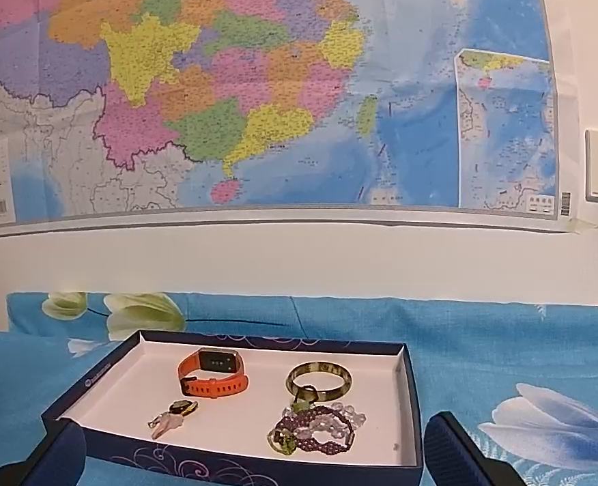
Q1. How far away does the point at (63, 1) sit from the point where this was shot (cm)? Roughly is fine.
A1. The photo places the point at (63, 1) at a depth of 47 centimetres.

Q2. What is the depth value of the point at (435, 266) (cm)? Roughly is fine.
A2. The point at (435, 266) appears at a camera distance of 48 centimetres.

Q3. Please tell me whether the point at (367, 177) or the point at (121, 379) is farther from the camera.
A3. As for the point at (367, 177) and the point at (121, 379), the farther away is the point at (367, 177).

